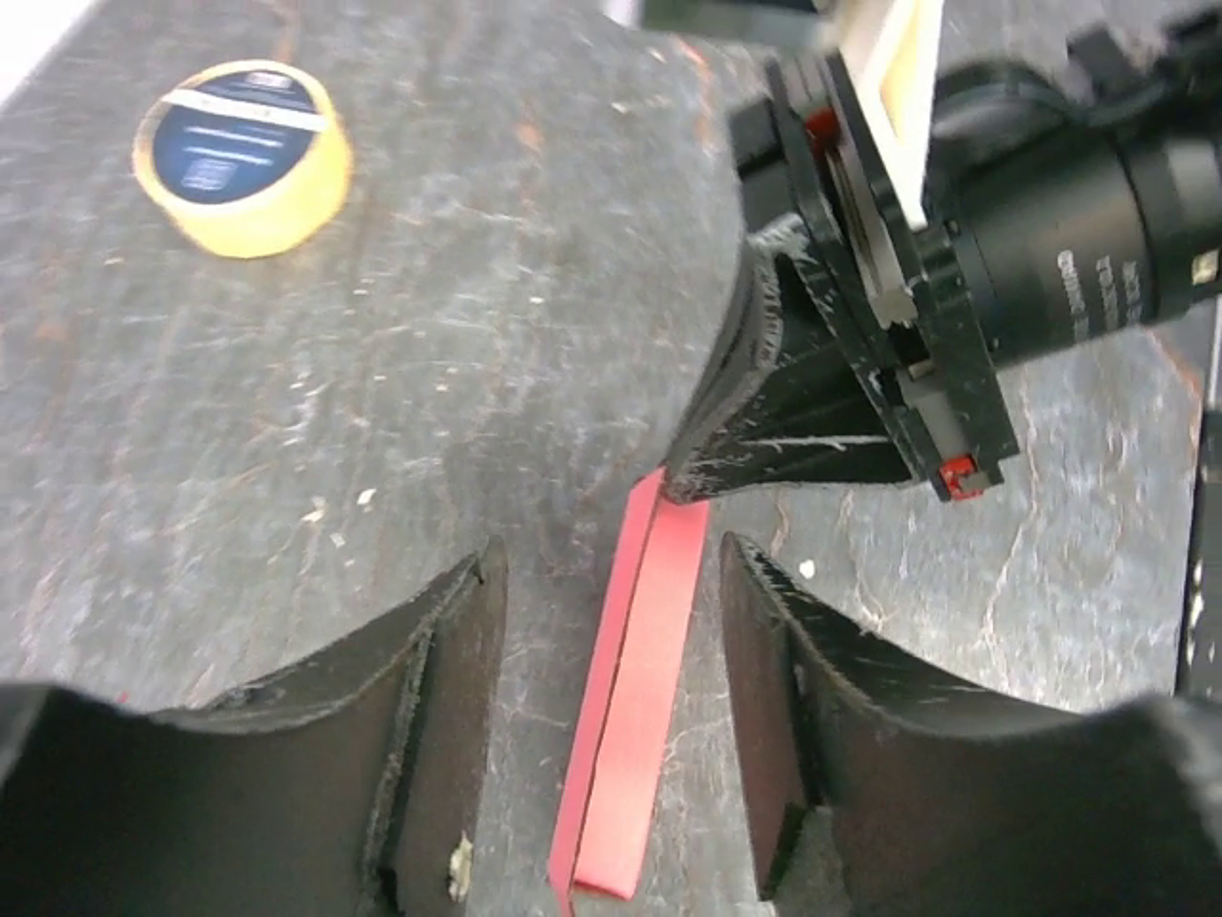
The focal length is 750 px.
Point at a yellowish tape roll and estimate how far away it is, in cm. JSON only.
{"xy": [243, 153], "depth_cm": 38.7}
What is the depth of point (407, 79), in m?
0.456
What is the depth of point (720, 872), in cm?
28.1
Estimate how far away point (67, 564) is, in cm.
34.5
